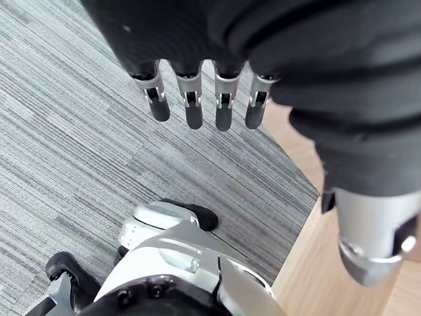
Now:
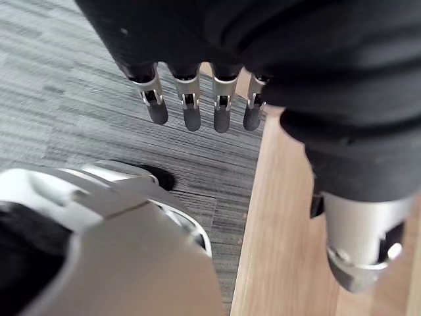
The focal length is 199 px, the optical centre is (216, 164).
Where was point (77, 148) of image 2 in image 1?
[152, 167]
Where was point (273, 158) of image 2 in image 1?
[314, 241]
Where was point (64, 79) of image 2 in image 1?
hidden
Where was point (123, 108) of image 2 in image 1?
[199, 147]
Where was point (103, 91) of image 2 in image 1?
[190, 129]
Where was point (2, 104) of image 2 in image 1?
[115, 114]
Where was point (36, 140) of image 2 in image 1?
[126, 150]
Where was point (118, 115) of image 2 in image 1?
[192, 151]
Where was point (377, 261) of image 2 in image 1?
on the gripper
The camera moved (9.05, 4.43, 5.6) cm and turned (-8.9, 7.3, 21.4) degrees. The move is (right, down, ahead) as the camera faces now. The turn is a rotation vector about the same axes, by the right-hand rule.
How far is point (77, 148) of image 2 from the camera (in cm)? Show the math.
Same point in image 1: (152, 167)
Lens distortion: small
With the camera's turn undone = (152, 167) rotated by (8.9, -7.3, -21.4) degrees = (123, 165)
Shift in x = 123 - 77 = 46 px
Pixels from centre = 123 - 216 = -93 px
Depth = (focal length × move right - pixels from centre × move ahead) / shift = (199 × 9.05 - (-93) × 5.6) / 46 = (1800.95 - (-520.8)) / 46 = 2321.75 / 46 = 50.5 cm
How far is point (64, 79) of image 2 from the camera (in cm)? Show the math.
Same point in image 1: hidden, so can't triangulate
Depth ≈ 51.2 cm
